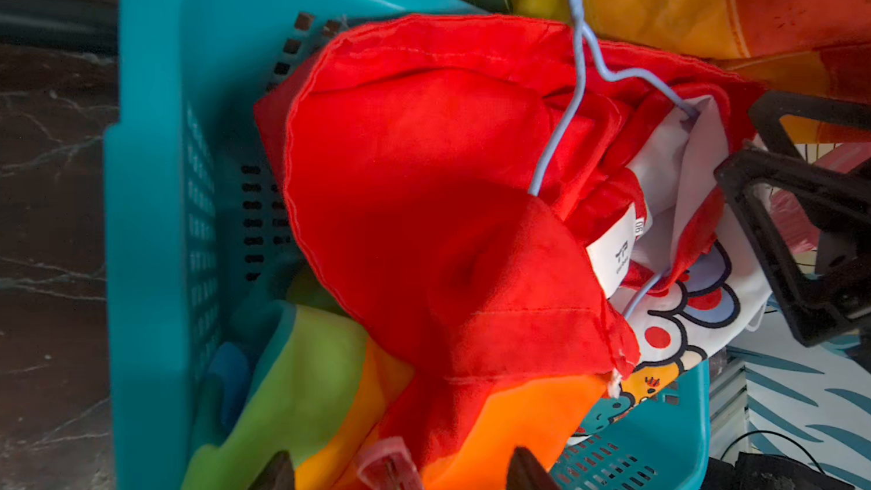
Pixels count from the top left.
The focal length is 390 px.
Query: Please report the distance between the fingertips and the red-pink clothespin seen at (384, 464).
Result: Approximately 1.3 centimeters.
